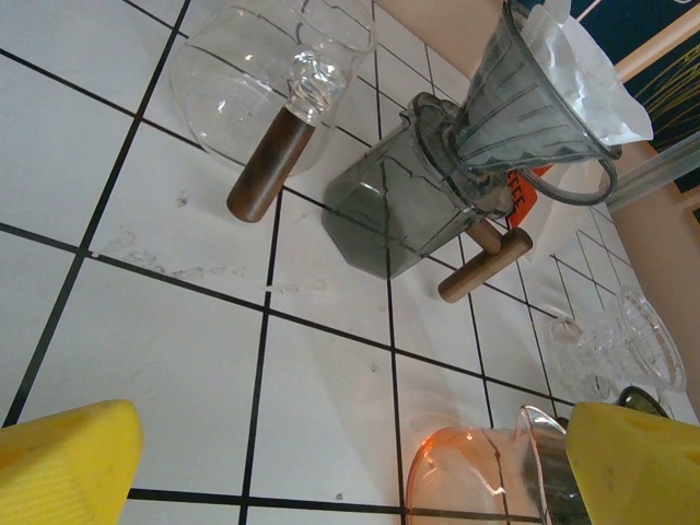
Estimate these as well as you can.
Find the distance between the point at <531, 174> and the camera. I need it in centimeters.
26.6

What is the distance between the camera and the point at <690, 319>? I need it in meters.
0.718

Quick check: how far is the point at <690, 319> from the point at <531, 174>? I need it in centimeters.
66.3

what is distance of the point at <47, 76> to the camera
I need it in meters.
0.236

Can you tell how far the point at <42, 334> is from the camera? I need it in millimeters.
181

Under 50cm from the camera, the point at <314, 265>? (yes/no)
Yes

